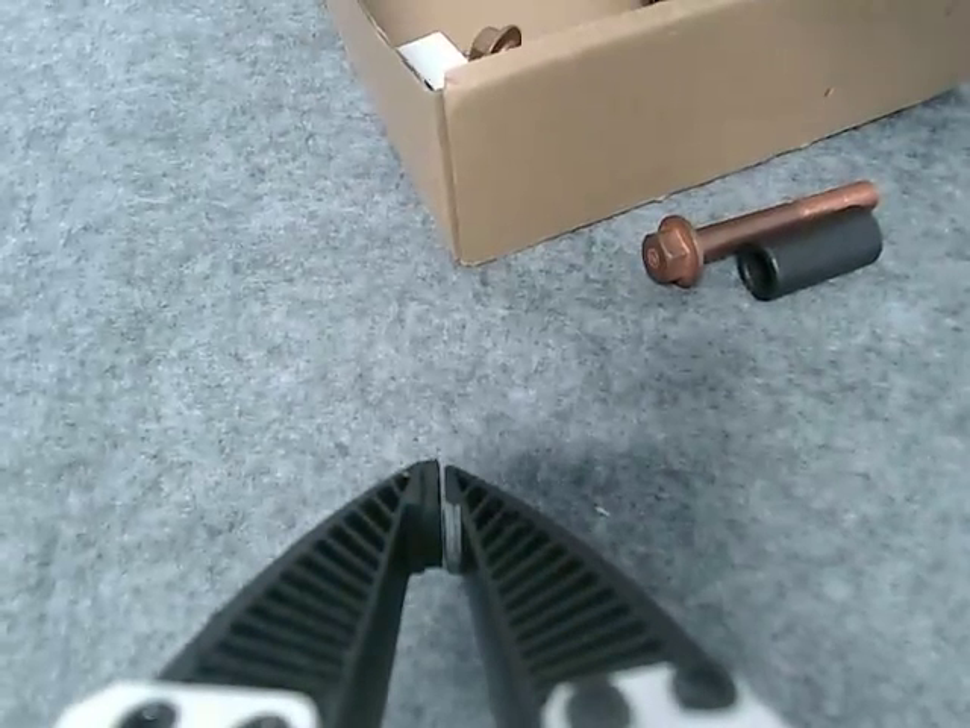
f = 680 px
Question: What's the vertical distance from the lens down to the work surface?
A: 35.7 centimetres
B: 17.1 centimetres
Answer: B

